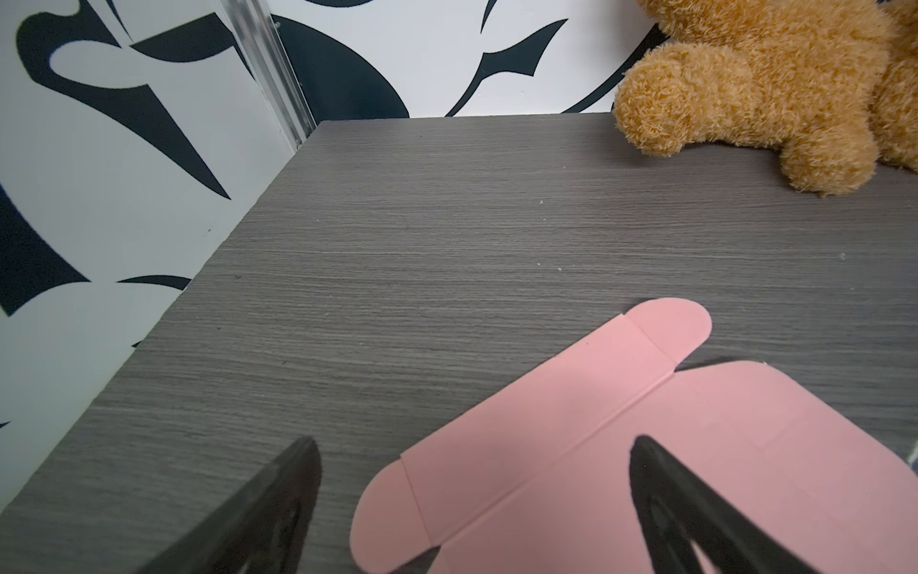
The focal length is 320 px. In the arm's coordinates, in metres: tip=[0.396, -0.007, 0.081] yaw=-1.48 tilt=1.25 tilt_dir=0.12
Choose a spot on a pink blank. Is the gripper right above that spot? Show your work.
Pink blank: pixel (596, 447)
Going straight down, the gripper lands at: (479, 513)
Offset right in the image ≈ 0.057 m
Offset up in the image ≈ 0.023 m
Image right, in the arm's axes = (cos(yaw), sin(yaw)) = (cos(-1.48), sin(-1.48)) = (0.091, -0.996)
Image up, in the arm's axes = (-sin(yaw), cos(yaw)) = (0.996, 0.091)
Move = offset right × image right + offset up × image up = 0.057 × (0.091, -0.996) + 0.023 × (0.996, 0.091) = (0.028, -0.055) m
Goal = tip + move = (0.396, -0.007) + (0.028, -0.055) = (0.424, -0.062) m
Length of the move = √(0.028² + (-0.055)²) = 0.062 m
Lined up (within 0.02 m)? 0.062 ≥ 0.02, so no
